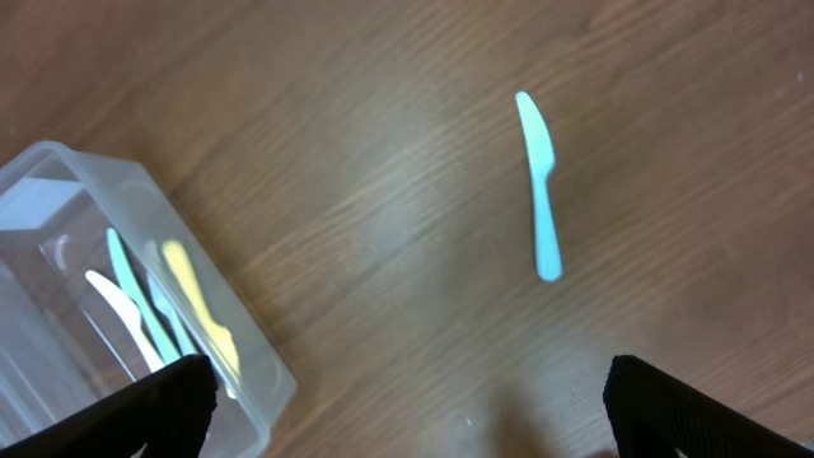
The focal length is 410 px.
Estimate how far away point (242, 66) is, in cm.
40.7
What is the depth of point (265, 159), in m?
0.41
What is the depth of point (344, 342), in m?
0.42
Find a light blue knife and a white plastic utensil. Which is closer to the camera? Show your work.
Light blue knife: at (536, 131), depth ≈ 37.5 cm
White plastic utensil: at (125, 309), depth ≈ 44.4 cm
Depths: 37.5 < 44.4
Answer: light blue knife
